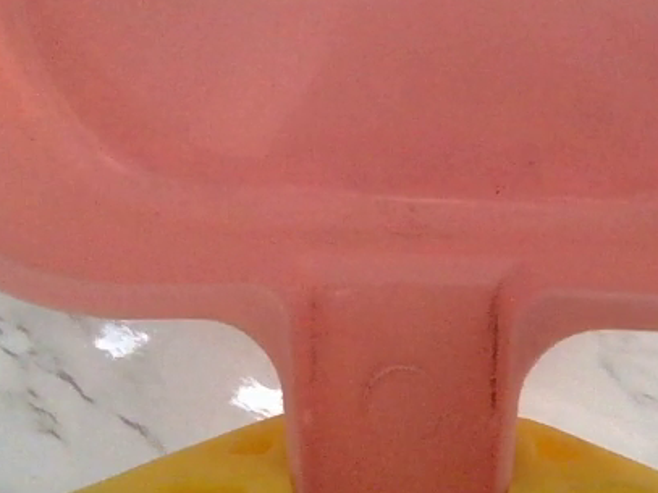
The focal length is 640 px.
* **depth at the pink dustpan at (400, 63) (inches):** 4
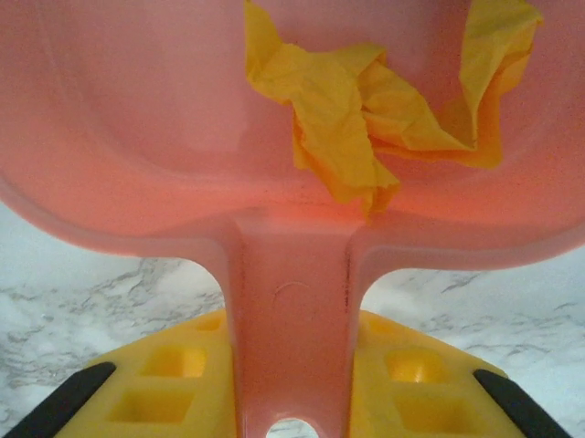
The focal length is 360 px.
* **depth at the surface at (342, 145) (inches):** 3
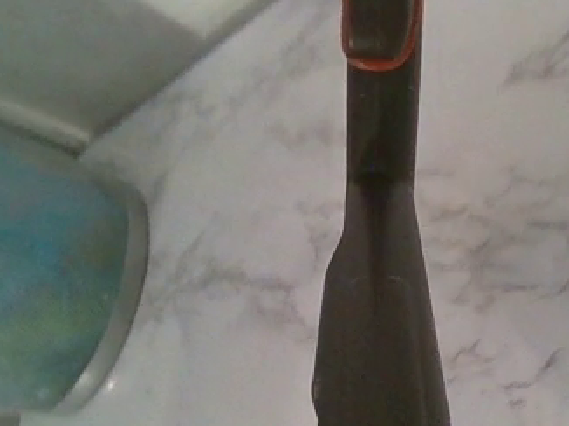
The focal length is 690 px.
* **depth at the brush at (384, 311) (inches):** 4
